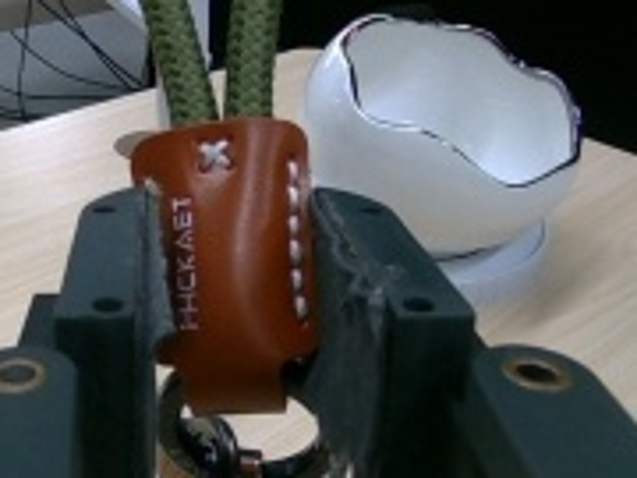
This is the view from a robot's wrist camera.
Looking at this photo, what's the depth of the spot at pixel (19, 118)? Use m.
2.057 m
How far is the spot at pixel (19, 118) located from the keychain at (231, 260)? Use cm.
216.0 cm
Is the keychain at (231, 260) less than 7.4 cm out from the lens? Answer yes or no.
no
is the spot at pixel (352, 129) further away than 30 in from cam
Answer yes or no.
no
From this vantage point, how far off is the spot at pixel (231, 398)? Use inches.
3.7 in
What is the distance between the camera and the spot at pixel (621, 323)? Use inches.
16.2 in
